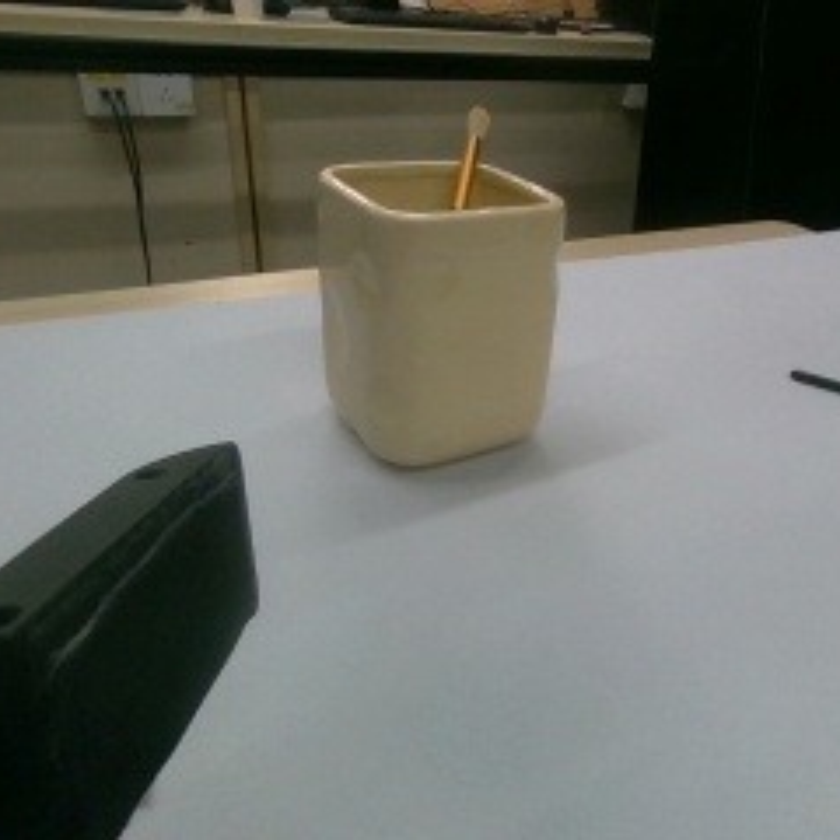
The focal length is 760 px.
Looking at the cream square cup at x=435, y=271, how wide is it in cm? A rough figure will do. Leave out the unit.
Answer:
10
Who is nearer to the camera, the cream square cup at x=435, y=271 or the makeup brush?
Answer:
cream square cup
